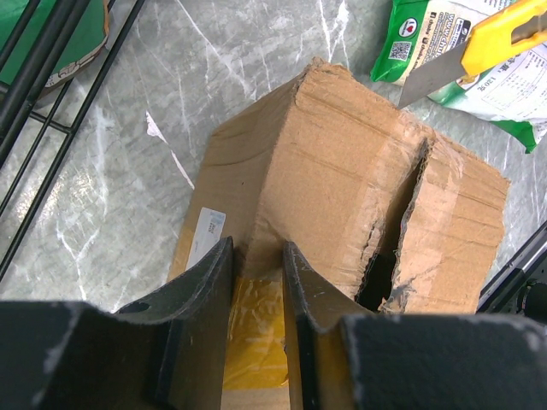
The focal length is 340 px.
Approach-axis distance from fingertips to the yellow utility knife, please. (Unit: cm) Round it. Answer in JSON.
Answer: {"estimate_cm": 6}
Approach-axis distance from fingertips to the label at pixel (211, 219), please. (Unit: cm) Round it. Answer in JSON.
Answer: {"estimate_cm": 3}
The yellow utility knife is to the right of the end effector, true? Answer in JSON.
Answer: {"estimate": true}
What lateral correction lines the TCP up with the label at pixel (211, 219), in cm? Round it. Answer in JSON. Count right as positive.
Answer: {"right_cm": -3}
